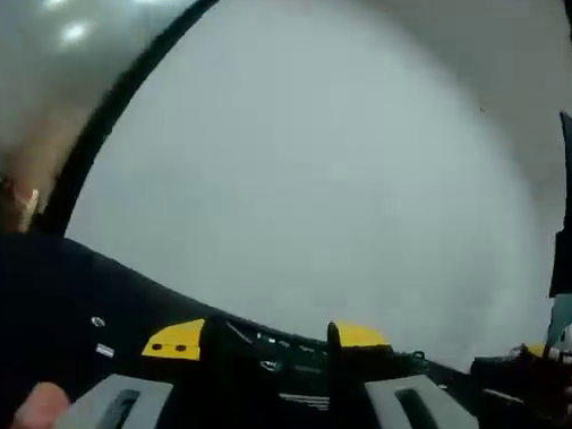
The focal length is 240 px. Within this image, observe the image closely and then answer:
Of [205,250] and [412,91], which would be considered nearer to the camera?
[205,250]

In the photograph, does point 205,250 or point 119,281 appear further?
point 205,250

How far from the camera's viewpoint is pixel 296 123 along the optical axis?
0.670m

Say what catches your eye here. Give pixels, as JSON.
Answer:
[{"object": "black toolbox", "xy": [19, 284]}]

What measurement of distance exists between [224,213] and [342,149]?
404mm

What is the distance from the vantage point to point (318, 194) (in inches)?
25.95

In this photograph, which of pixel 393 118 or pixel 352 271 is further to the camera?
pixel 393 118

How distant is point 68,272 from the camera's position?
0.781 feet

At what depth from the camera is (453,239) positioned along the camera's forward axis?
0.846 metres

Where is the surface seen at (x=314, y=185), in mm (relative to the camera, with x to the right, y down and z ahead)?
(79, -81, 659)

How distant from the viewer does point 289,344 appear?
0.342 metres

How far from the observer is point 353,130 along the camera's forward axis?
737mm

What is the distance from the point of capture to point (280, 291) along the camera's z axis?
0.588 metres

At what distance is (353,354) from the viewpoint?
0.077 m

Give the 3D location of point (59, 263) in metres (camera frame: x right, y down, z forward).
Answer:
(-0.349, 0.077, 0.241)

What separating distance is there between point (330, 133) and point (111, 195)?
25.37 inches

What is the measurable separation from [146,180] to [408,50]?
1419 mm

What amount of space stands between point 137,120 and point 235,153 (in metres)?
0.292
